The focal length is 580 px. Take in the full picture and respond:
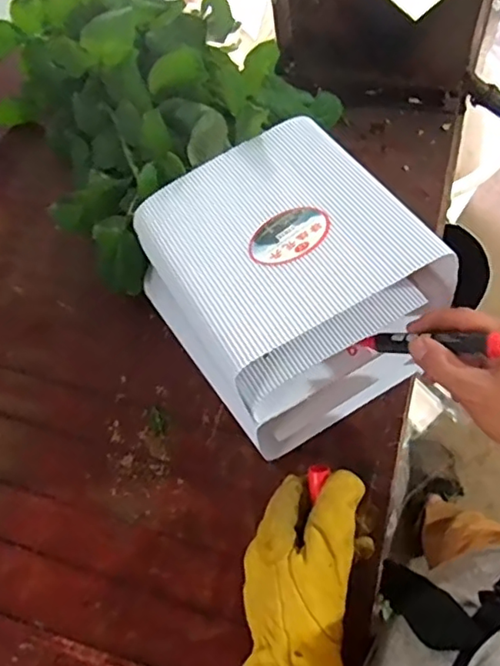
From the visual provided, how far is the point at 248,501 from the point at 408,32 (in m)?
0.531

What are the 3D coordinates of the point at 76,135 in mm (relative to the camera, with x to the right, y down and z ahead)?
(-185, -212, 623)

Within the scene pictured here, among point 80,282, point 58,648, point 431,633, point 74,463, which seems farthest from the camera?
point 80,282

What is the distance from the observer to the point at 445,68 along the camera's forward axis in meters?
0.655

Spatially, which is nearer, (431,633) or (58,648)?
(431,633)

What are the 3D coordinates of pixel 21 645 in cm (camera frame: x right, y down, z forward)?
(-18.6, 25.6, 48.7)

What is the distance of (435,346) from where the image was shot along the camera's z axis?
0.401 meters

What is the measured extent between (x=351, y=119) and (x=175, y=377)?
393 millimetres

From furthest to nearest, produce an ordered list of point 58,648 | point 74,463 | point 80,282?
point 80,282 → point 74,463 → point 58,648

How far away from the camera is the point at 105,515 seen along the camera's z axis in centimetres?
52.9

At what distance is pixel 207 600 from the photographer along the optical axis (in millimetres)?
483

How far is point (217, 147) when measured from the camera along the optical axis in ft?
1.732

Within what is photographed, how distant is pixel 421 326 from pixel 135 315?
1.015 ft

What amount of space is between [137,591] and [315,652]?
0.599 ft

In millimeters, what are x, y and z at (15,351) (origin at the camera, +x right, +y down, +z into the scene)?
(-244, 18, 613)

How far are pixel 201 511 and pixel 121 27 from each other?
466 mm

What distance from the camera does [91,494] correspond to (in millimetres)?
538

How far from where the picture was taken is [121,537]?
1.701 ft

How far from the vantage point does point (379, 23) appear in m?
0.631

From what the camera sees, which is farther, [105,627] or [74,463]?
[74,463]

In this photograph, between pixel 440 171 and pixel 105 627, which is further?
pixel 440 171

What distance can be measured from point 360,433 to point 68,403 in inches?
11.27

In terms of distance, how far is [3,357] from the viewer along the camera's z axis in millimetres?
611
